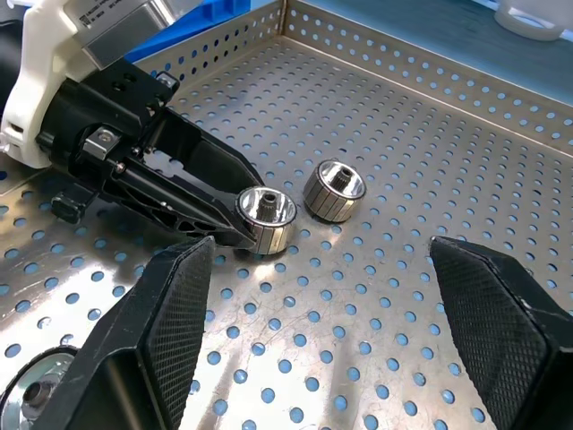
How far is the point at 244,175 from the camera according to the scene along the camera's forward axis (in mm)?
212

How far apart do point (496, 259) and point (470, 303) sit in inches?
0.47

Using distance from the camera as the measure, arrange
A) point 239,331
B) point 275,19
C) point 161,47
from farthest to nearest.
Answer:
point 275,19
point 161,47
point 239,331

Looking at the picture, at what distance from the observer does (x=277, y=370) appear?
0.544 feet

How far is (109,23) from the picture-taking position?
0.117 meters

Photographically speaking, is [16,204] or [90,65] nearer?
[90,65]

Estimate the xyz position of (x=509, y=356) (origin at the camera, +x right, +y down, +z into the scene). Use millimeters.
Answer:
(44, 27, 66)

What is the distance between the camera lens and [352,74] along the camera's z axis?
0.364 metres

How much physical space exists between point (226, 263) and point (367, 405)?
0.101 metres

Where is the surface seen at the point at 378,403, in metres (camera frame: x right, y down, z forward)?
(0.046, 0.088, 0.164)

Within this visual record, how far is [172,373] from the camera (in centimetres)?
6.9

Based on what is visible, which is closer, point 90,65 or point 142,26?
point 142,26

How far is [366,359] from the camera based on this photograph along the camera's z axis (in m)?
0.176

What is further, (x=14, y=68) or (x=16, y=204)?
(x=16, y=204)

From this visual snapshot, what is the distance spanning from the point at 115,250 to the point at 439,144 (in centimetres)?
27.1

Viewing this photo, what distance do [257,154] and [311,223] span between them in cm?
7.1

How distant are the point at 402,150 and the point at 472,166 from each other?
0.062 meters

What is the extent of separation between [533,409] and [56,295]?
0.619ft

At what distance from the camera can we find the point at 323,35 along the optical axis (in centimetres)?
37.1

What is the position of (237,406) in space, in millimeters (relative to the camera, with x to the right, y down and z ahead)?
(-19, 83, 153)

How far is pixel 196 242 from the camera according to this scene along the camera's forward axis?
9.7cm

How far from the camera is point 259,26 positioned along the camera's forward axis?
0.344 meters

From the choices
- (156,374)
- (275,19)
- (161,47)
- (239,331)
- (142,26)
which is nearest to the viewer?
(156,374)
